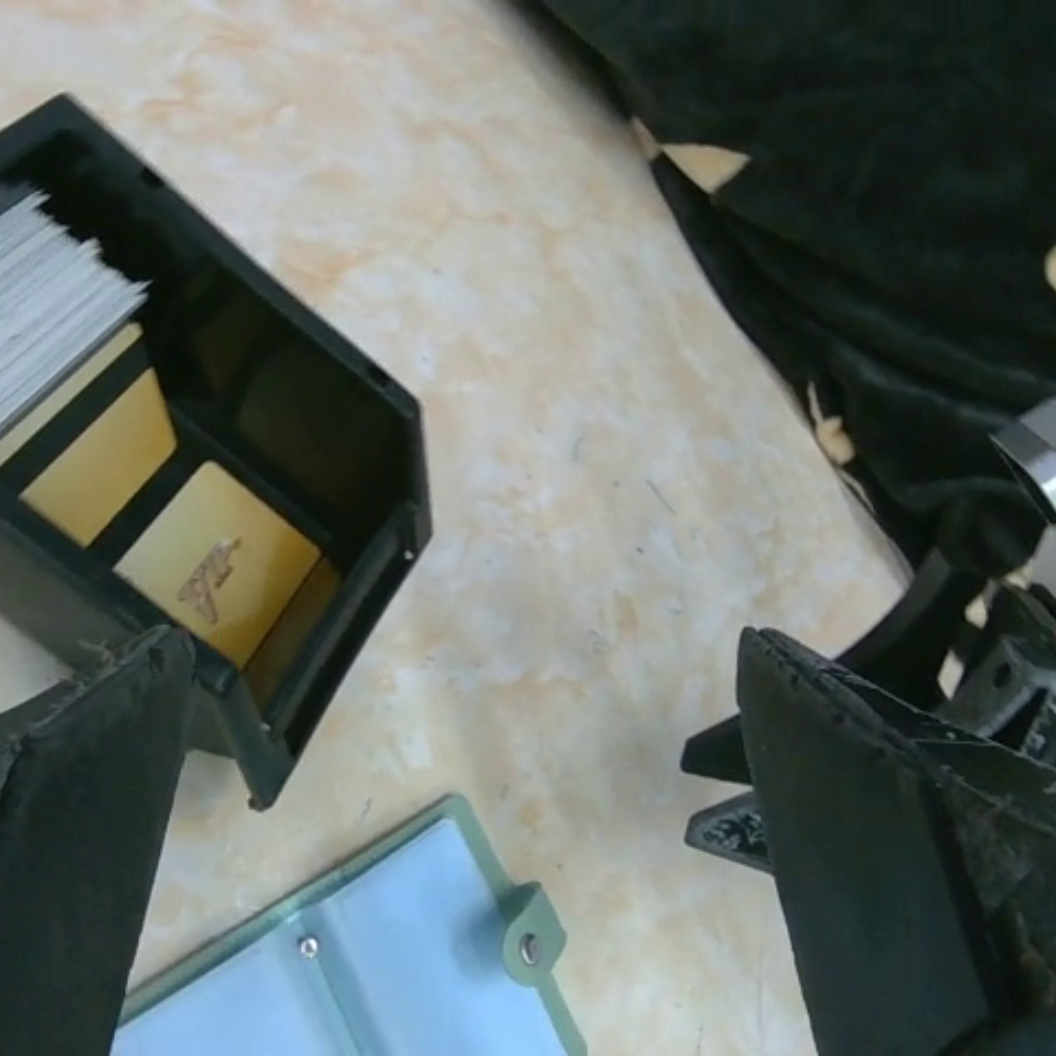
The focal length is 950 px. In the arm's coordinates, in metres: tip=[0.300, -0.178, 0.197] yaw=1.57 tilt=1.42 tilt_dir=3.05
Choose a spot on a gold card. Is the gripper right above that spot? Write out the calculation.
Gold card: pixel (216, 562)
Where the gripper would land: (139, 848)
Error right in the image ≈ 0.008 m
Error up in the image ≈ 0.095 m
Image right, in the arm's axes = (cos(yaw), sin(yaw)) = (cos(1.57), sin(1.57)) = (0.001, 1.000)
Image up, in the arm's axes = (-sin(yaw), cos(yaw)) = (-1.000, 0.001)
Move = error right × image right + error up × image up = 0.008 × (0.001, 1.000) + 0.095 × (-1.000, 0.001) = (-0.095, 0.008) m
Target = tip + move = (0.300, -0.178) + (-0.095, 0.008) = (0.205, -0.170) m
Length of the move = √((-0.095)² + 0.008²) = 0.095 m
Lined up (within 0.02 m)? 0.095 ≥ 0.02, so no
